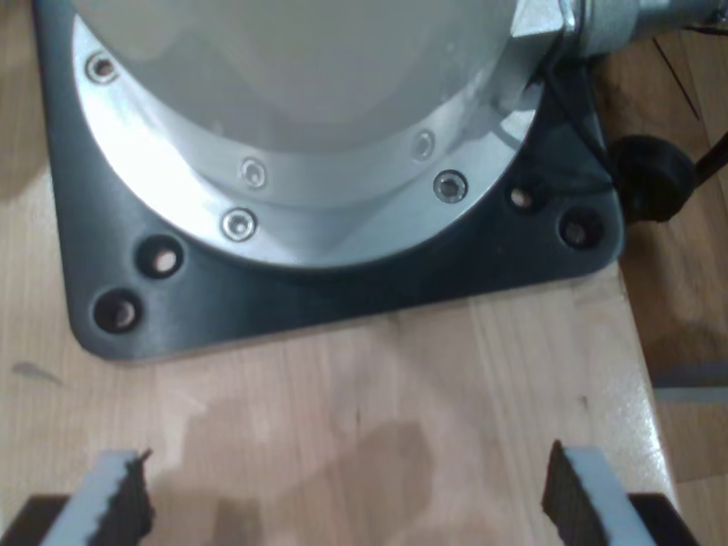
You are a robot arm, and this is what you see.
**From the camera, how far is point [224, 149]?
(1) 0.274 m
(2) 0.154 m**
(2) 0.154 m

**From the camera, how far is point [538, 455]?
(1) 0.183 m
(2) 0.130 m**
(1) 0.183 m

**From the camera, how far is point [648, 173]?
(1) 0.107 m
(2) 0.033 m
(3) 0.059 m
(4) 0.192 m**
(4) 0.192 m

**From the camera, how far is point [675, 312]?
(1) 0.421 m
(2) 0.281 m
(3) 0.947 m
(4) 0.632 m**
(3) 0.947 m

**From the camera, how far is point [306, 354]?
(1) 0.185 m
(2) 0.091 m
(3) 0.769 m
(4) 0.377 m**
(1) 0.185 m

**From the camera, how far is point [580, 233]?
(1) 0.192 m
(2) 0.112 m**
(1) 0.192 m

